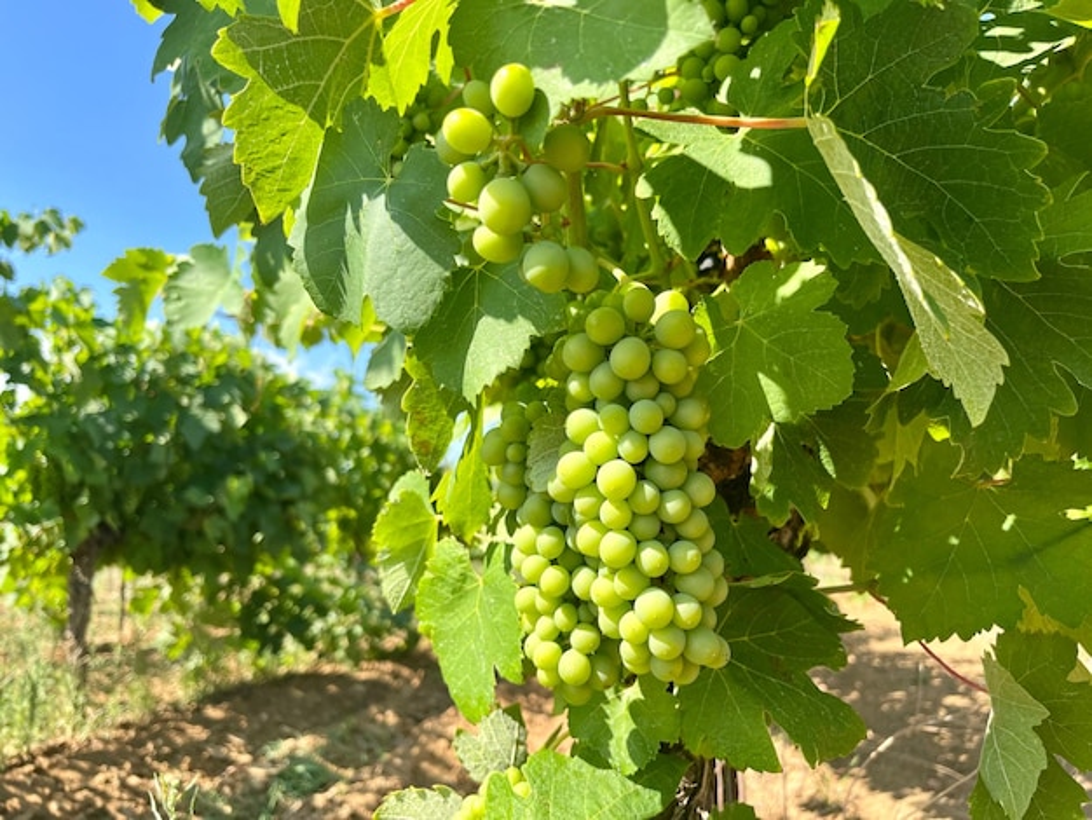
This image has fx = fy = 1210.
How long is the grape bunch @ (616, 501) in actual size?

169 mm.

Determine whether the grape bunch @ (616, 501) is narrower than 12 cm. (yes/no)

yes

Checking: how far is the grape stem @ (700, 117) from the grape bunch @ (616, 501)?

About 172 mm, straight-line.

